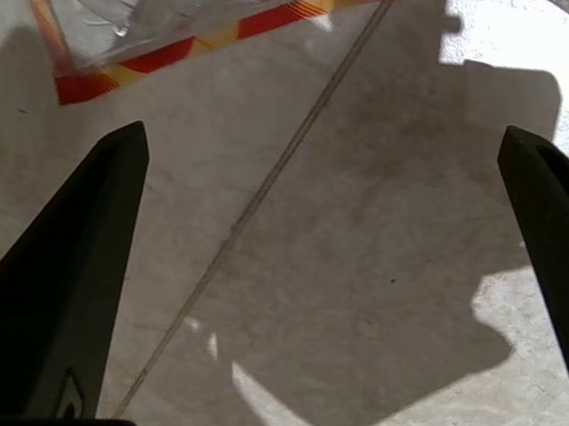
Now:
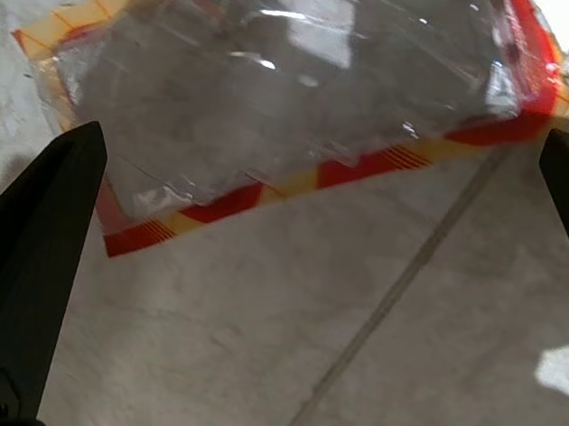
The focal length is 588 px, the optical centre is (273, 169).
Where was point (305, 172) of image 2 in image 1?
[228, 26]
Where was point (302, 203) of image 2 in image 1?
[225, 55]
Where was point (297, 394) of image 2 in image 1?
[217, 233]
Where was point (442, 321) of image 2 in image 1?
[337, 159]
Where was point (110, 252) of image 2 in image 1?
[61, 101]
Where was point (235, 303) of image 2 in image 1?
[167, 149]
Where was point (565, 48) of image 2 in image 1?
out of view
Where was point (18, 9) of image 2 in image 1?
out of view
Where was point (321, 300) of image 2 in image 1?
[239, 144]
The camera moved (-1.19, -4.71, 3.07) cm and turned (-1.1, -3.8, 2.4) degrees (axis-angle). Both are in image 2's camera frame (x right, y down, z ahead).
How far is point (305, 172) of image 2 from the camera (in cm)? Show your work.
In image 1: (228, 26)
Lens distortion: small
Corrected for the turn = (228, 26) rotated by (1.1, 3.8, -2.4) degrees = (261, 16)
Disparity in y = 16 - 172 = -156 px
Pixels from centre = 16 - 169 = -153 px
Depth = (focal length * move down - pixels from centre * move ahead) / disparity = (588 * (-4.71) - (-153) * 3.07) / (-156) = (-2769.48 - (-469.71)) / (-156) = -2299.77 / (-156) = 14.7 cm
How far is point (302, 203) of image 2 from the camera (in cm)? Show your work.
In image 1: (225, 55)
Lens distortion: small
Corrected for the turn = (225, 55) rotated by (1.1, 3.8, -2.4) degrees = (259, 45)
Disparity in y = 45 - 203 = -158 px
Pixels from centre = 45 - 169 = -124 px
Depth = (focal length * move down - pixels from centre * move ahead) / disparity = (588 * (-4.71) - (-124) * 3.07) / (-158) = (-2769.48 - (-380.68)) / (-158) = -2388.8 / (-158) = 15.1 cm
